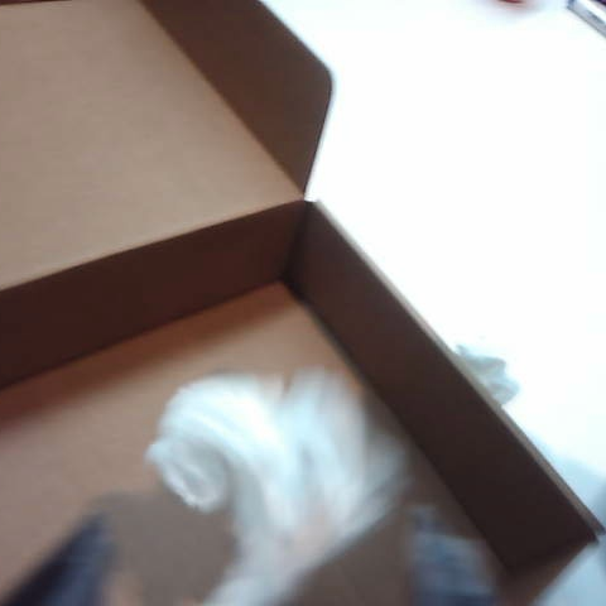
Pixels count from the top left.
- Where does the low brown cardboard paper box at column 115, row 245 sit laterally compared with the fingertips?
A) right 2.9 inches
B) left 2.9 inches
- B)
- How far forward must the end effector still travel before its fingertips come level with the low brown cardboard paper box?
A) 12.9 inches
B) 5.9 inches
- B)
